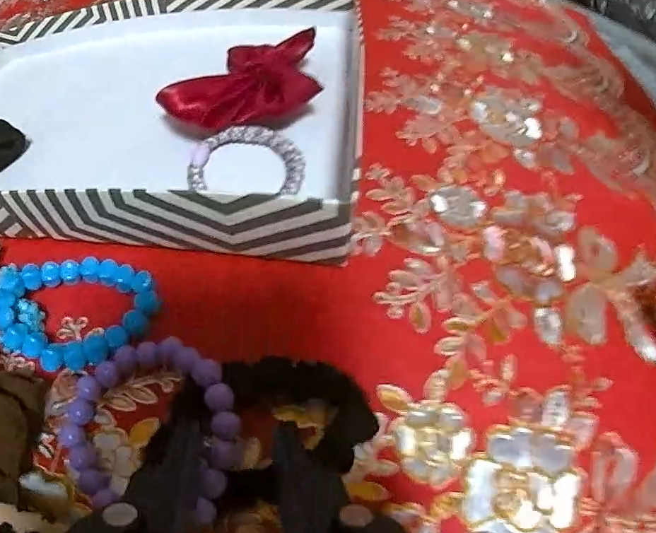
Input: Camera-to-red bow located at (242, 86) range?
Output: About 204 mm.
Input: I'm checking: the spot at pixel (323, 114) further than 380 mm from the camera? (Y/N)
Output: N.
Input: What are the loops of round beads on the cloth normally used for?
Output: Wearing on the wrist as jewellery
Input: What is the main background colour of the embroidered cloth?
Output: Red
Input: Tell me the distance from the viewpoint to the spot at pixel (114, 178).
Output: About 198 mm.
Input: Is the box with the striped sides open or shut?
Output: Open
